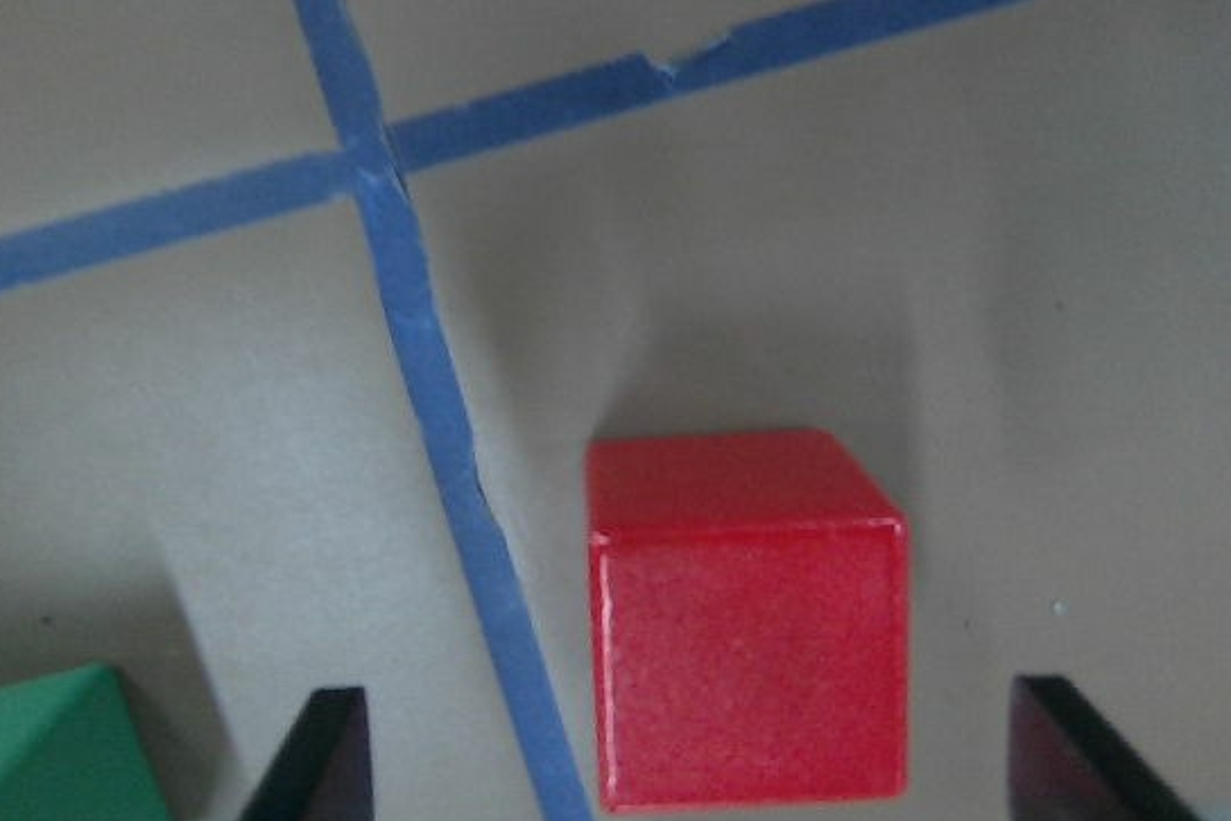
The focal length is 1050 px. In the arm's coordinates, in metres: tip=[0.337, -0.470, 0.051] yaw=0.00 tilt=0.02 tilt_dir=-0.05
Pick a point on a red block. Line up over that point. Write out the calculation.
Red block: at (747, 618)
Spot straight below the gripper: (680, 698)
Gap right in the picture ~ 0.010 m
Gap up in the picture ~ 0.012 m
Picture right, in the arm's axes = (cos(yaw), sin(yaw)) = (cos(0.00), sin(0.00)) = (1.000, 0.000)
Picture up, in the arm's axes = (-sin(yaw), cos(yaw)) = (0.000, 1.000)
Move = gap right * picture right + gap up * picture up = 0.010 * (1.000, 0.000) + 0.012 * (0.000, 1.000) = (0.010, 0.012) m
New position = tip + move = (0.337, -0.470) + (0.010, 0.012) = (0.347, -0.458) m
Distance to move = sqrt(0.010**2 + 0.012**2) = 0.016 m
Lined up to begin with (within 0.02 m)? 0.016 < 0.02, so yes
